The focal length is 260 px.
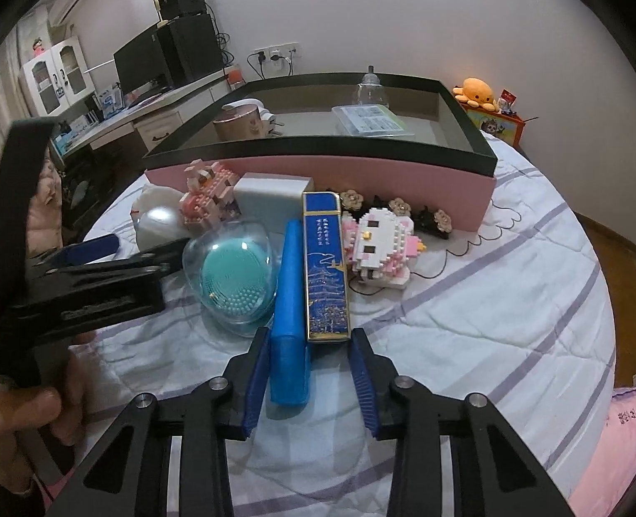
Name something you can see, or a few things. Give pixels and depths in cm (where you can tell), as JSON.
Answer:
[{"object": "white brick cat", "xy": [382, 247], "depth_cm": 12.9}, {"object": "grey block", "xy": [272, 195], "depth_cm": 15.2}, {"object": "clear shell", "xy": [235, 278]}, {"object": "blue tube", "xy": [291, 319], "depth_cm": 11.1}]

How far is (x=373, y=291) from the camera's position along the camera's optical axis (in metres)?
0.139

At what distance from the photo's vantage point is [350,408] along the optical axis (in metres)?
0.100

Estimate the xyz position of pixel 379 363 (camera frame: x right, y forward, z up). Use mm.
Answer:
(23, 87, -38)

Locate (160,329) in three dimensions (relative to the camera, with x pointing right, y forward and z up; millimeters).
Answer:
(-98, 134, -43)

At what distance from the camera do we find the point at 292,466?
0.084 m

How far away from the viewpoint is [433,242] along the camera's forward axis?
6.12 inches

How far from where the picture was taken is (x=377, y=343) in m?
0.120

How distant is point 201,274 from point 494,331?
16.6 cm

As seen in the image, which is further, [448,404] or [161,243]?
[161,243]

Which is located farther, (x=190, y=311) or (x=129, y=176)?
(x=129, y=176)

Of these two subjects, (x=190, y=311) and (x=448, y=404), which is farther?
(x=190, y=311)

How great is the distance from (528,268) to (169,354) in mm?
237

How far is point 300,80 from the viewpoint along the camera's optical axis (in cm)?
30.2

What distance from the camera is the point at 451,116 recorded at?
0.211 m

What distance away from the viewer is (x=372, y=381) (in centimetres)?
7.7

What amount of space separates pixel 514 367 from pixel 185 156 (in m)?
0.259

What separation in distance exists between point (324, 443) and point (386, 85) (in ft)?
1.236
